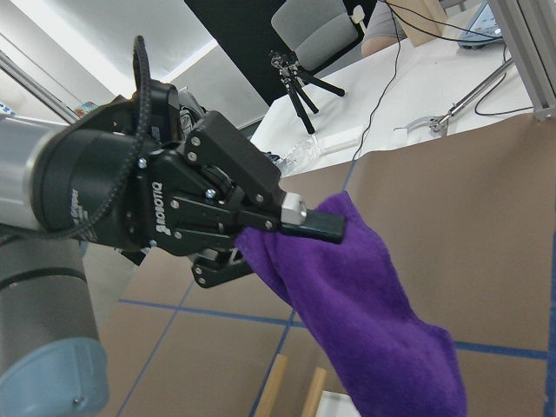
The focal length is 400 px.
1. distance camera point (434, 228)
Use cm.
Approx. 63.1 centimetres.
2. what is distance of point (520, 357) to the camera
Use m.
Approx. 0.439 metres.
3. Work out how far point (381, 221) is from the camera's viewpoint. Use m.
Approx. 0.722 metres.
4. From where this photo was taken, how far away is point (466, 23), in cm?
Approx. 115.0 centimetres.
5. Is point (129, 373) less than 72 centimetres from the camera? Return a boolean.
False
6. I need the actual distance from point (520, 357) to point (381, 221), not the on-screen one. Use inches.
Approx. 12.8 inches.
